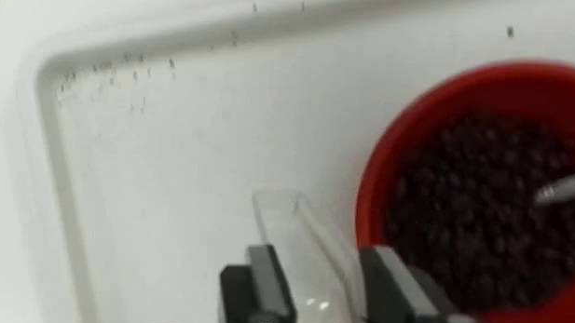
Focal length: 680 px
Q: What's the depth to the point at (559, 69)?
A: Roughly 0.373 metres from the viewpoint.
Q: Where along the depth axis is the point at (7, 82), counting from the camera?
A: 0.422 metres, roughly.
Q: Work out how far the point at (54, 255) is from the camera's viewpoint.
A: About 0.409 metres.
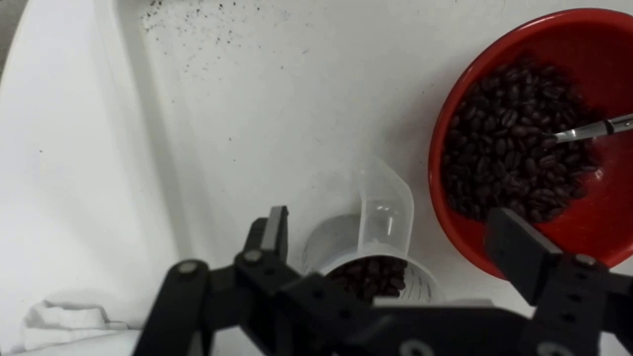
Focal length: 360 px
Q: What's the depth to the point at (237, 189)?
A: Roughly 0.265 metres from the viewpoint.
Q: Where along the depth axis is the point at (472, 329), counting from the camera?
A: 0.090 metres, roughly.
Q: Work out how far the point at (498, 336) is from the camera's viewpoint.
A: About 0.088 metres.
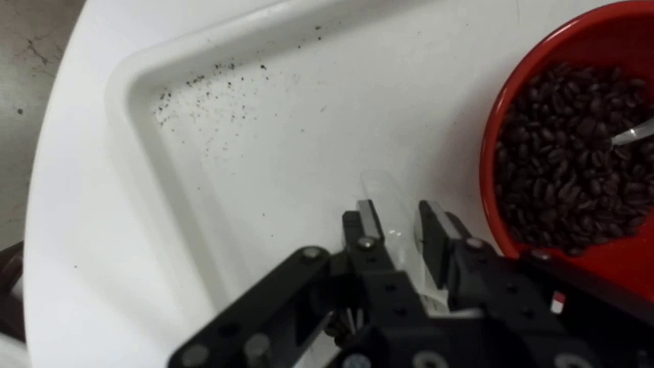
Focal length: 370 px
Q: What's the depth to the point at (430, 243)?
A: Roughly 0.150 metres from the viewpoint.
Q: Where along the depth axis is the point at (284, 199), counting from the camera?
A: 0.250 metres, roughly.
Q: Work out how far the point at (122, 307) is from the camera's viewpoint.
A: About 0.259 metres.
